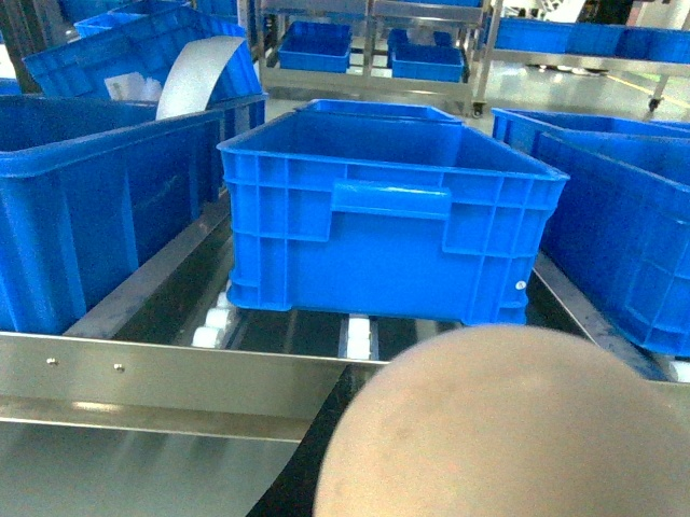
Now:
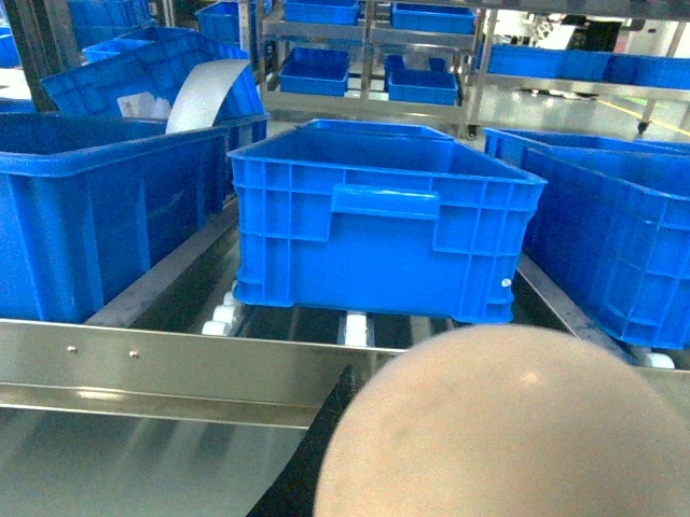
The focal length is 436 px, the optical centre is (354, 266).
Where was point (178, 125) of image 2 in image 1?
[168, 109]
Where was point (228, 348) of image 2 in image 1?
[220, 360]
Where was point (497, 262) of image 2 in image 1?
[512, 263]
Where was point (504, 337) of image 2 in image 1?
on the gripper
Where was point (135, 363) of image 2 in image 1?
[120, 376]
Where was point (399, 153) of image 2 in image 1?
[404, 137]
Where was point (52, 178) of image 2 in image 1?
[18, 178]
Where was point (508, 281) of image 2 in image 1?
[523, 283]
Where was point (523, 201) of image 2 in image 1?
[542, 199]
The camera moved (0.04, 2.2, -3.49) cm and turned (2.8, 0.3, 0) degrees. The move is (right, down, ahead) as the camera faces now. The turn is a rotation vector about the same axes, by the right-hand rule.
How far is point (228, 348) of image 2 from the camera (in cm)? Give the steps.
Match in image 1: (220, 360)
Lens distortion: small
Corrected for the turn = (220, 360) rotated by (-2.8, -0.3, 0) degrees = (216, 383)
Shift in y = 383 - 348 = 35 px
Pixels from centre = 383 - 266 = 117 px
Depth = (focal length × move down - pixels from centre × move ahead) / shift = (436 × 2.2 - 117 × (-3.49)) / 35 = (959.2 - (-408.33)) / 35 = 1367.53 / 35 = 39.1 cm
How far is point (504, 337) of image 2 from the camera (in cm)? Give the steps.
Match in image 1: it moves with the camera, so can't triangulate
Depth by eye ≈ 8.3 cm
